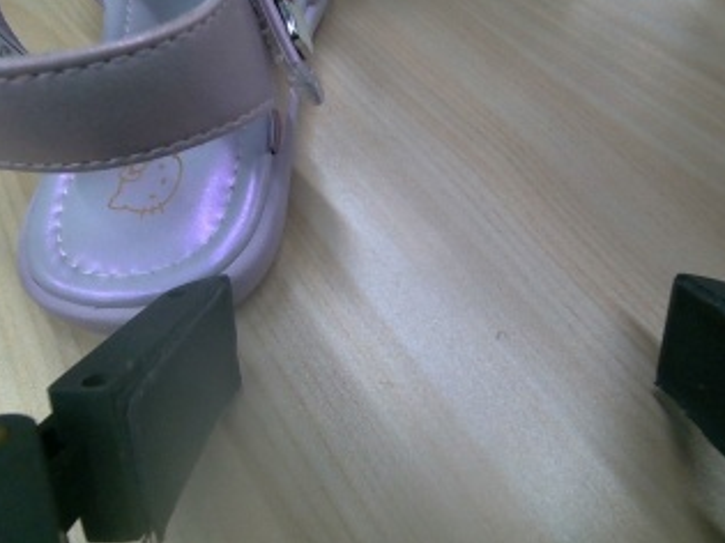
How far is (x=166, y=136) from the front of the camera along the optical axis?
0.240ft

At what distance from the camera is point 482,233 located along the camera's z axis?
11.5 cm

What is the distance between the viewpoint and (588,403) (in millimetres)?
95

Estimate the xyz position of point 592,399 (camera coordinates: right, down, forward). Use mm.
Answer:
(45, 25, 95)

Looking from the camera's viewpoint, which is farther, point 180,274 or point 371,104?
point 371,104

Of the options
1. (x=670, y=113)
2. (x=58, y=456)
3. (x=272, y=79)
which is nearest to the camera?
(x=58, y=456)

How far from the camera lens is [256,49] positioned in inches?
3.27

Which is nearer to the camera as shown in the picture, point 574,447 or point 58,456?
point 58,456

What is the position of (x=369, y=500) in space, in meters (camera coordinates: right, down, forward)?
(0.001, 0.042, 0.091)

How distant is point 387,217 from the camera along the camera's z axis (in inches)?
4.70

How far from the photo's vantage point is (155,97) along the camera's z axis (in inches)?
2.72

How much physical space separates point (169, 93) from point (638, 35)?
5.41 inches

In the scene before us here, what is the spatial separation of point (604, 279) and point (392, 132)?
0.211ft

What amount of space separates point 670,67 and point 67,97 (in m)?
0.147

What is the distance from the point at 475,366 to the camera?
0.330ft

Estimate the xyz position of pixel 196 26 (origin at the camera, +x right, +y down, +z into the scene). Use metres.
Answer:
(-0.022, -0.033, 0.069)

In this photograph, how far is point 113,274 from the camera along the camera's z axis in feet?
0.333

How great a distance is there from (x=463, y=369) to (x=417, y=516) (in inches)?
1.13

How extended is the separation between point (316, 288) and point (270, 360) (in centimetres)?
1.8

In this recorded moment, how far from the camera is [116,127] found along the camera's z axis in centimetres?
7.0

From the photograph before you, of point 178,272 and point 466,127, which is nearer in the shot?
point 178,272

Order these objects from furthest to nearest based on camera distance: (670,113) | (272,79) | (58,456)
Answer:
(670,113) → (272,79) → (58,456)

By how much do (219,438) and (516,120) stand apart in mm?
104
